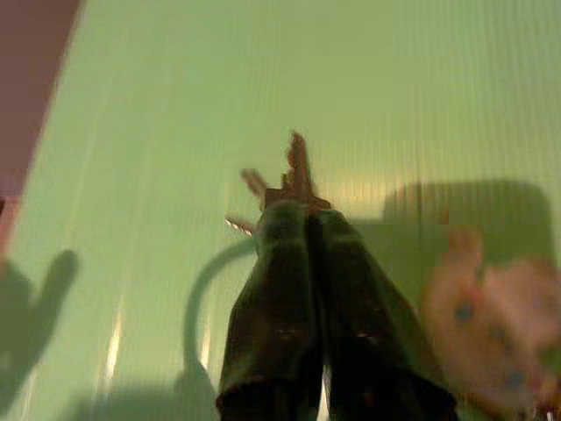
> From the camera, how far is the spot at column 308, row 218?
10.8 centimeters.
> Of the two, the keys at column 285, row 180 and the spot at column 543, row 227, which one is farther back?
The keys at column 285, row 180.
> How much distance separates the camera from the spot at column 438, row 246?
10.6 centimeters.
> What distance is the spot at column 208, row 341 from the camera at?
12.0 centimeters.
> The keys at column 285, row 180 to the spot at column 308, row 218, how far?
2.6 centimeters.
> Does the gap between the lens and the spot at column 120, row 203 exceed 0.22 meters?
No.
